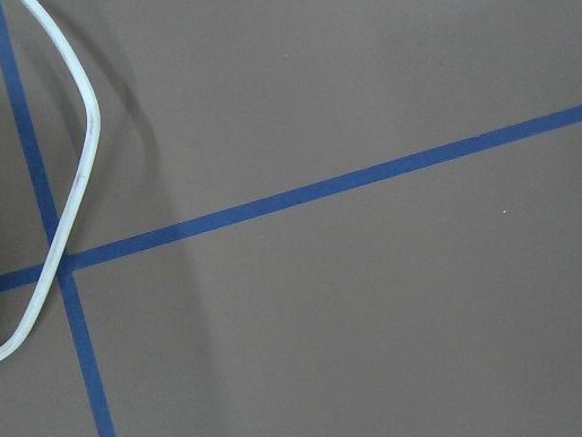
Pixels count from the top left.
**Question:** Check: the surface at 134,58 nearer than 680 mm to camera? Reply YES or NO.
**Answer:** YES.

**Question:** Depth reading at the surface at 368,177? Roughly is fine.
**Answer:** About 324 mm.

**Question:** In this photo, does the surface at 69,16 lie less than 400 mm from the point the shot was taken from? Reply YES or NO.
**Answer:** YES.

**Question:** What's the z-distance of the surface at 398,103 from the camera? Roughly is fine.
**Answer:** About 328 mm.

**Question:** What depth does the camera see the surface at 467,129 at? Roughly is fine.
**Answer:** About 326 mm.

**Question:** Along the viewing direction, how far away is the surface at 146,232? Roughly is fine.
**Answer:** About 324 mm.

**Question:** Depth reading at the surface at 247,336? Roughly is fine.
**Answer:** About 319 mm.

